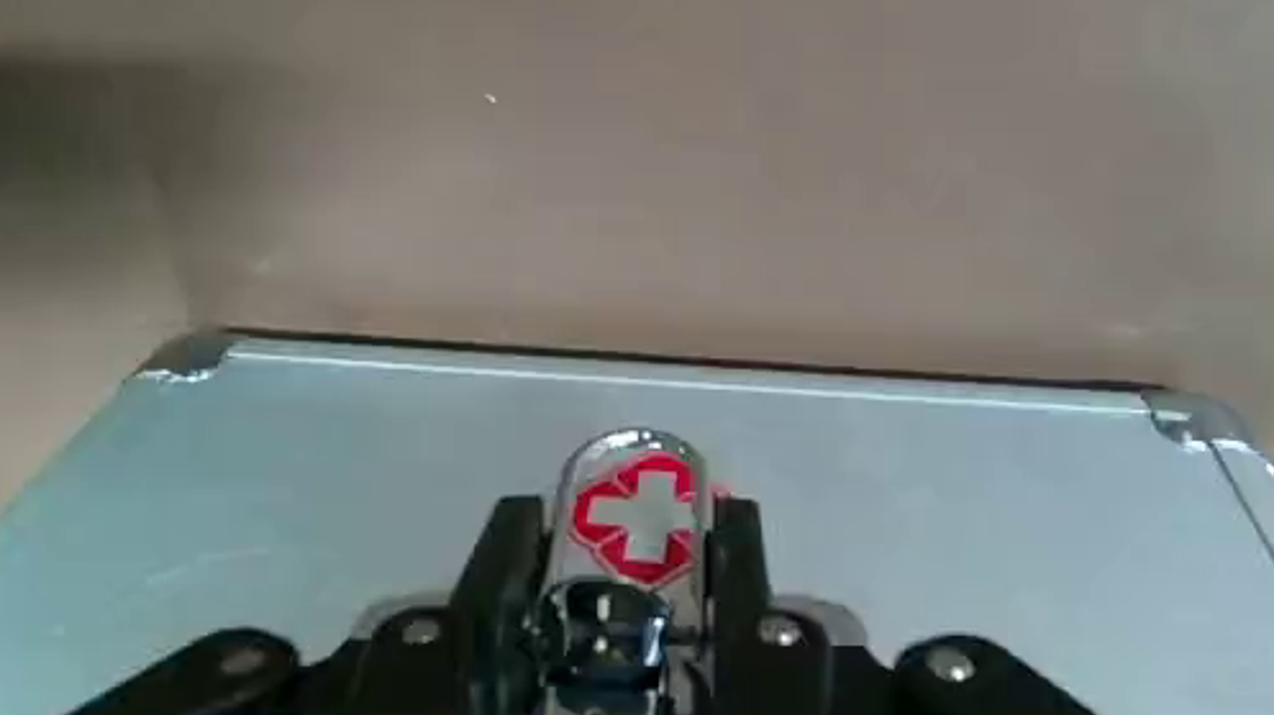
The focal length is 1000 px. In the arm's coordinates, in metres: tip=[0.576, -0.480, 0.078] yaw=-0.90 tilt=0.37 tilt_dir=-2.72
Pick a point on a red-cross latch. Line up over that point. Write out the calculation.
Red-cross latch: at (631, 518)
Going straight down, the gripper lands at: (645, 485)
Gap right in the picture ≈ 0.001 m
Gap up in the picture ≈ 0.006 m (as if seen from straight overhead; perspective puts the point's pixel below the landing spot)
Picture right, in the arm's axes = (cos(yaw), sin(yaw)) = (cos(-0.90), sin(-0.90)) = (0.622, -0.783)
Picture up, in the arm's axes = (-sin(yaw), cos(yaw)) = (0.783, 0.622)
Move = gap right × picture right + gap up × picture up = 0.001 × (0.622, -0.783) + 0.006 × (0.783, 0.622) = (0.005, 0.003) m
Target = tip + move = (0.576, -0.480) + (0.005, 0.003) = (0.581, -0.477) m
Length of the move = √(0.005² + 0.003²) = 0.006 m
Lined up to begin with (within 0.02 m)? 0.006 < 0.02, so yes
